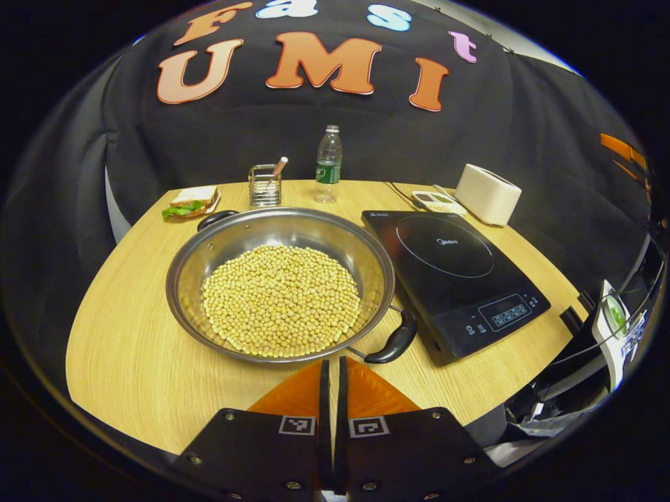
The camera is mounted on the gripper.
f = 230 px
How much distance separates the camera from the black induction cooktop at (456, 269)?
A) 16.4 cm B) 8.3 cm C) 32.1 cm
C
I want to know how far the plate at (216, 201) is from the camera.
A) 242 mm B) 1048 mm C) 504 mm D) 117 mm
C
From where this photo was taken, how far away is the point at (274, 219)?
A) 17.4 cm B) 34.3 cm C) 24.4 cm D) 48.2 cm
B
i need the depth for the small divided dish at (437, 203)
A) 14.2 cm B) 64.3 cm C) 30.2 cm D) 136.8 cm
B
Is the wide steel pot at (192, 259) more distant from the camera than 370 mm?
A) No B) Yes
A
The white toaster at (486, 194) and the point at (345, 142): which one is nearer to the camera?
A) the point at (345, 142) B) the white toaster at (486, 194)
B
